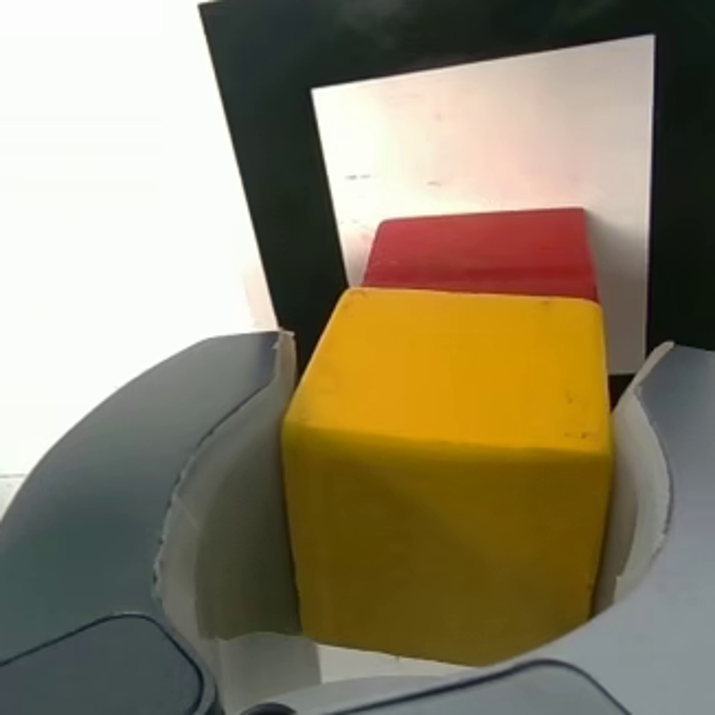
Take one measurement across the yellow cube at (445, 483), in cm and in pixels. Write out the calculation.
Real span ≈ 5.2 cm
Edges: (435, 659), (456, 293)
Span in the image = √((456 - 435)² + (659 - 293)²) = 367 px
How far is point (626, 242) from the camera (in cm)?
17.0
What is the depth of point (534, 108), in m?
0.158
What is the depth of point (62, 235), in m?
0.193
